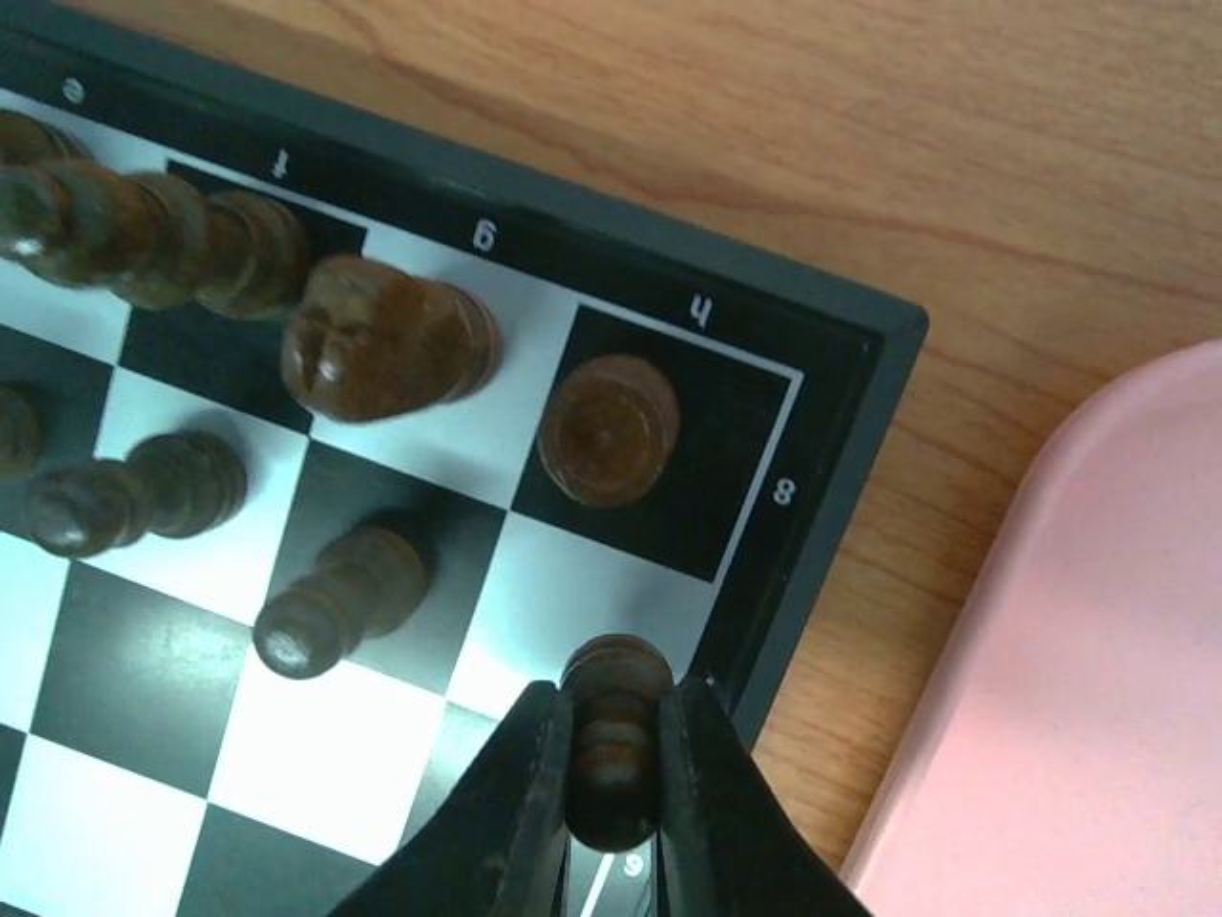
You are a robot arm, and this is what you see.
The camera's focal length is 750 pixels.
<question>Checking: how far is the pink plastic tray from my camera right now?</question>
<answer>Somewhere near 12.2 cm.</answer>
